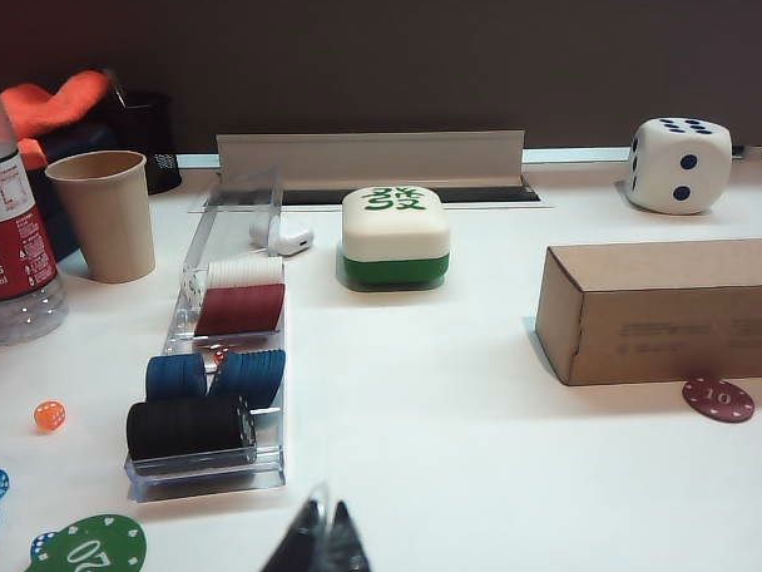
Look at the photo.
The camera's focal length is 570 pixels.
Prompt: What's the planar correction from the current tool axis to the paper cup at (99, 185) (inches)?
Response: left 8 inches and down 2 inches

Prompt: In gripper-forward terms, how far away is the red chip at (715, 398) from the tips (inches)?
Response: 8 inches

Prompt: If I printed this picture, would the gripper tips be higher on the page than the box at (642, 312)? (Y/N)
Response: N

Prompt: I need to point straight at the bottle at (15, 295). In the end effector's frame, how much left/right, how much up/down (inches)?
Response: left 9 inches and down 4 inches

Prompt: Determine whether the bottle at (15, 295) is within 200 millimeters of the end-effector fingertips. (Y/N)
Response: N

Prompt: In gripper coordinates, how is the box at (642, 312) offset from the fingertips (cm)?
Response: right 16 centimeters, down 9 centimeters and forward 22 centimeters

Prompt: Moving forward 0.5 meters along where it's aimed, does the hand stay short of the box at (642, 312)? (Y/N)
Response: N

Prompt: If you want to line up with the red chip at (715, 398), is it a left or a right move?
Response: right

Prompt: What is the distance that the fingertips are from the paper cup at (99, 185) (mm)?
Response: 407 millimeters

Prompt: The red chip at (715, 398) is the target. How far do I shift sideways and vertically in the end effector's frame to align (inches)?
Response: right 8 inches and down 5 inches

